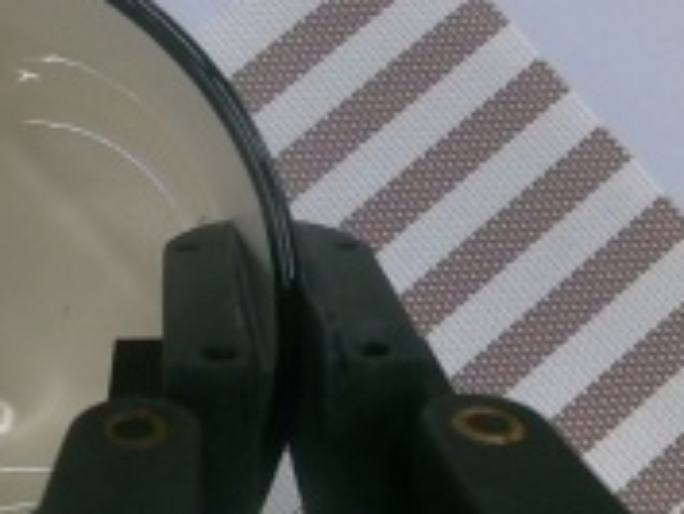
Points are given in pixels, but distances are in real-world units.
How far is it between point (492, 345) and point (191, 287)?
0.445 ft

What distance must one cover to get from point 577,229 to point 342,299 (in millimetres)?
144

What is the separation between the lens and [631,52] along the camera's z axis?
0.752ft

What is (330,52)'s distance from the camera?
21.4cm

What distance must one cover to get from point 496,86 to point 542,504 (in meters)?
0.17

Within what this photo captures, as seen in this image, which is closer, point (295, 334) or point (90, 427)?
point (90, 427)

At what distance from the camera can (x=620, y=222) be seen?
0.22 meters

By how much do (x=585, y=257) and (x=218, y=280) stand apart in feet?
0.49

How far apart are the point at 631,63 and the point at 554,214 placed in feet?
0.15

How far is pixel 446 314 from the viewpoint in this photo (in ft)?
0.70

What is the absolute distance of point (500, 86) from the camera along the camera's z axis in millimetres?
221

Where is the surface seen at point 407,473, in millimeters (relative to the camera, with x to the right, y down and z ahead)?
(5, 20, 79)

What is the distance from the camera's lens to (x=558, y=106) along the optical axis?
224mm

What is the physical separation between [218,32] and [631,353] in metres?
0.13

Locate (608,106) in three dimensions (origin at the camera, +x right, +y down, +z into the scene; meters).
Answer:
(0.065, -0.038, 0.226)

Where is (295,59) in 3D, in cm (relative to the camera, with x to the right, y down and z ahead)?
(-1.2, -5.0, 21.3)

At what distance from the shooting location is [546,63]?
22.4 cm

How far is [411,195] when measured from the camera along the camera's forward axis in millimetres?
214

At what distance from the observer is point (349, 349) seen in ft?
0.26
